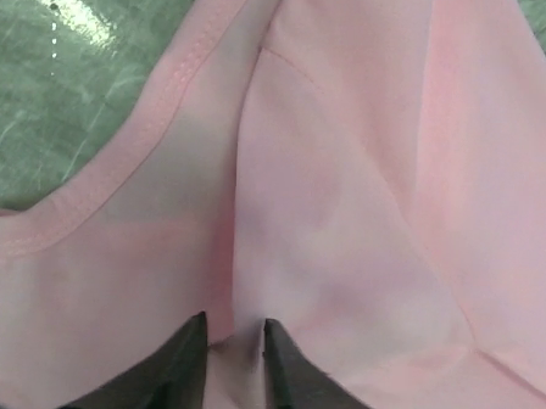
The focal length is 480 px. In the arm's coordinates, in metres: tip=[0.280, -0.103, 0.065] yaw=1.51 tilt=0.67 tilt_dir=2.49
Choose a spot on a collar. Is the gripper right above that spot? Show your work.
Collar: at (145, 125)
Going straight down, the gripper lands at: (187, 274)
Error right in the picture ≈ -0.014 m
Error up in the picture ≈ 0.059 m
Picture right, in the arm's axes = (cos(yaw), sin(yaw)) = (cos(1.51), sin(1.51)) = (0.061, 0.998)
Picture up, in the arm's axes = (-sin(yaw), cos(yaw)) = (-0.998, 0.061)
Move = error right * picture right + error up * picture up = -0.014 * (0.061, 0.998) + 0.059 * (-0.998, 0.061) = (-0.060, -0.010) m
Goal = tip + move = (0.280, -0.103) + (-0.060, -0.010) = (0.220, -0.113) m
Length of the move = sqrt((-0.060)^2 + (-0.010)^2) = 0.061 m
Lined up (within 0.02 m)? 0.061 >= 0.02, so no
